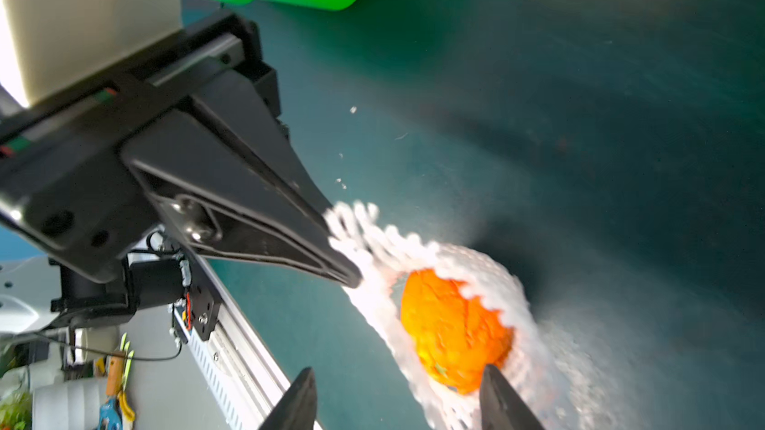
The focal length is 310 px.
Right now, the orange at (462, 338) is 0.05 m from the gripper tips.
